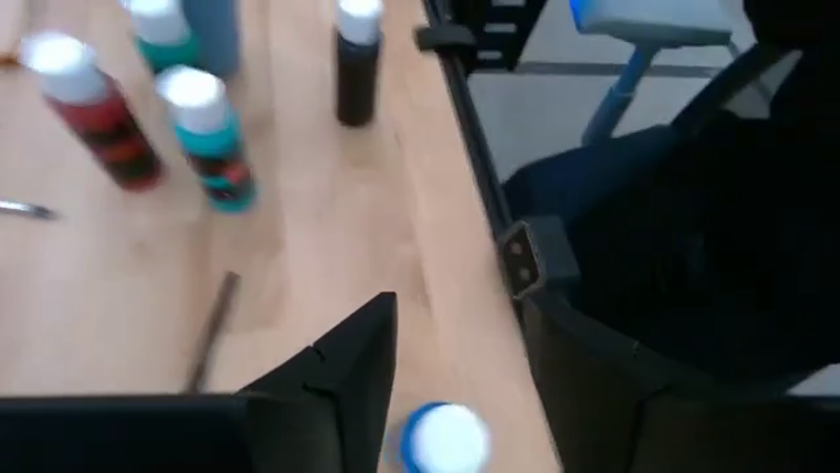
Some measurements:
Input: If I tell a helper to swap the black bottle at (362, 50) with the red bottle at (83, 93), in which direction would they carry the red bottle at (83, 93) across the image, left or right?
Output: Right
Input: If you widened the canvas to add room next to the black bottle at (362, 50) on the side away from the red bottle at (83, 93), which edge would you extend, right or left?
Output: Right
